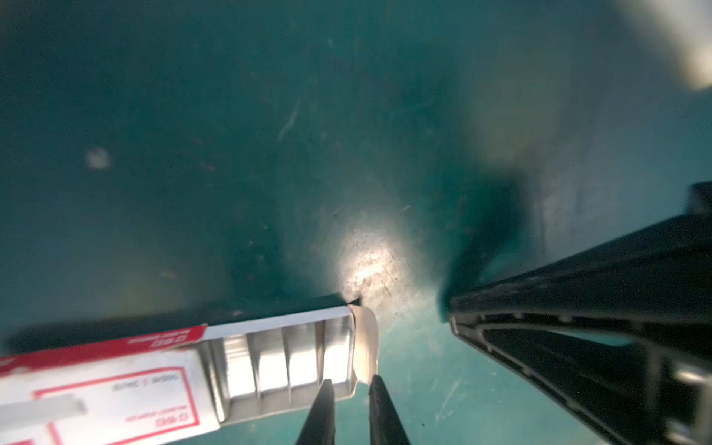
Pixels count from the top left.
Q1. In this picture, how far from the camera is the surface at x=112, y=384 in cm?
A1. 8.5 cm

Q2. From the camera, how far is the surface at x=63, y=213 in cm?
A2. 7.9 cm

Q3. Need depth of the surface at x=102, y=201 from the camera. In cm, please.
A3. 8.0 cm

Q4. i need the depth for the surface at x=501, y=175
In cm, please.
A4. 10.9 cm

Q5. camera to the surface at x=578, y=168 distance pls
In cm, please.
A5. 11.7 cm

